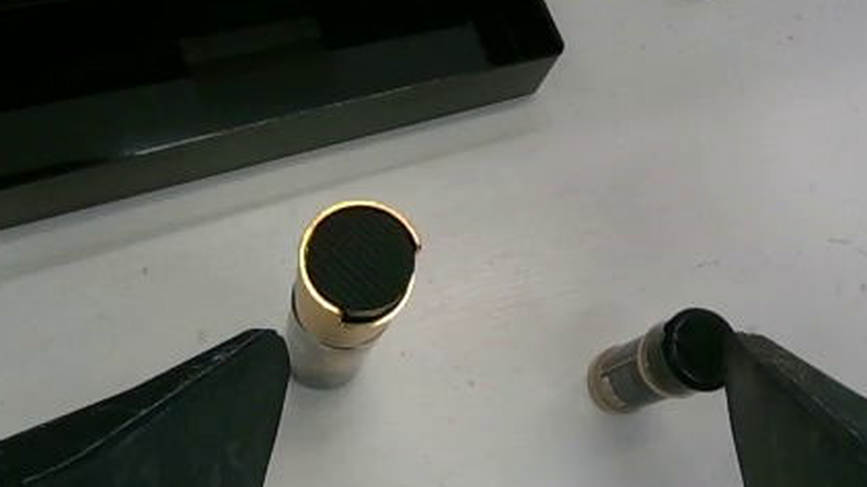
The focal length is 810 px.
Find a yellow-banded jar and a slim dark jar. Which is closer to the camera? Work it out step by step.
Yellow-banded jar: pixel (346, 294), depth ≈ 27.2 cm
Slim dark jar: pixel (654, 364), depth ≈ 39.3 cm
Compare the depths: 27.2 < 39.3
Answer: yellow-banded jar
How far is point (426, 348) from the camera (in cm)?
45.0
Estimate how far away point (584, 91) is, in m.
0.533
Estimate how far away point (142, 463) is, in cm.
9.8
